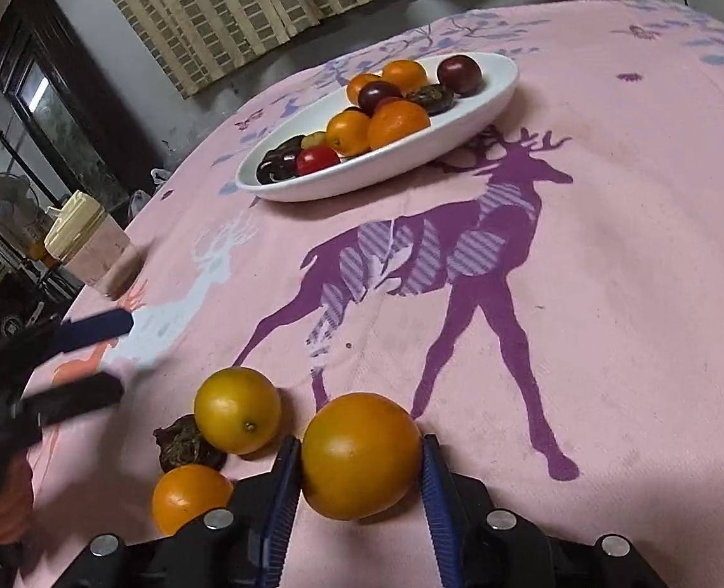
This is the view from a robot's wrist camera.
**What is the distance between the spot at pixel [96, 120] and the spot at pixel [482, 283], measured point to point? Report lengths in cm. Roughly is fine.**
Around 173 cm.

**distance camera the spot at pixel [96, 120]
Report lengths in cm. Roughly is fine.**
Around 123 cm.

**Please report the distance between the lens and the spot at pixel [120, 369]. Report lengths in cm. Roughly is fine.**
Around 27 cm.

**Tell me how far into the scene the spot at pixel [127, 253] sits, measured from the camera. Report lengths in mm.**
Around 389 mm.

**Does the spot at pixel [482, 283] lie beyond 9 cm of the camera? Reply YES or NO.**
YES.

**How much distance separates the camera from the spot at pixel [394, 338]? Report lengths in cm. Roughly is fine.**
Around 17 cm.

